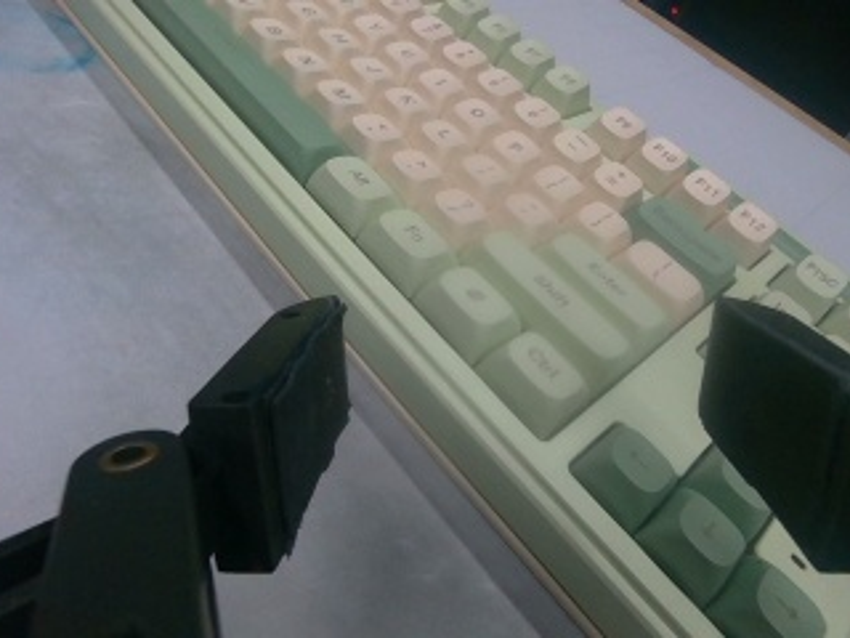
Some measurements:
For someone standing across from the camera and looking straight back at it, is the Ctrl key at (524, 370) to the left or right of the green space bar at (280, 115)?
Left
Reading the scene right to left like a line of text, which comes first, the Ctrl key at (524, 370) or the green space bar at (280, 115)?
The Ctrl key
If detections are sorted by top-left-origin y in ascending order, which comes first, the Ctrl key at (524, 370) or the green space bar at (280, 115)?
The green space bar
